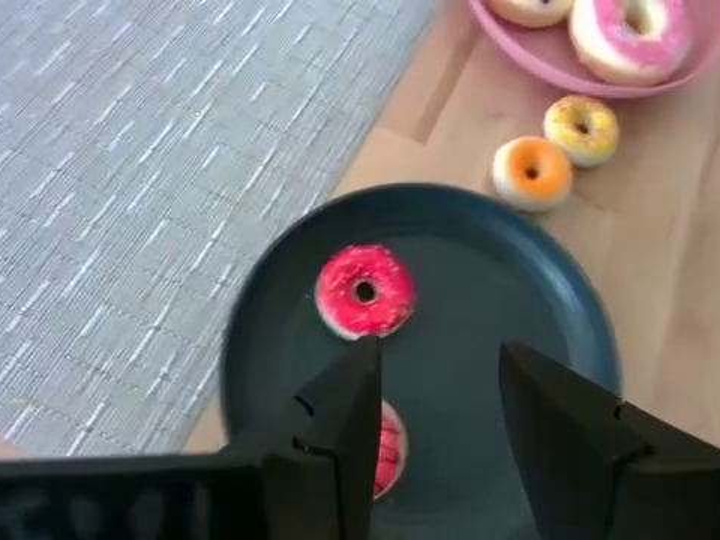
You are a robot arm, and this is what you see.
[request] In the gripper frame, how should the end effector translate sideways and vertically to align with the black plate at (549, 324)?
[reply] Move the gripper 75 millimeters to the right and 70 millimeters down.
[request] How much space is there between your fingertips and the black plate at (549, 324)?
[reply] Around 193 millimeters to the black plate at (549, 324).
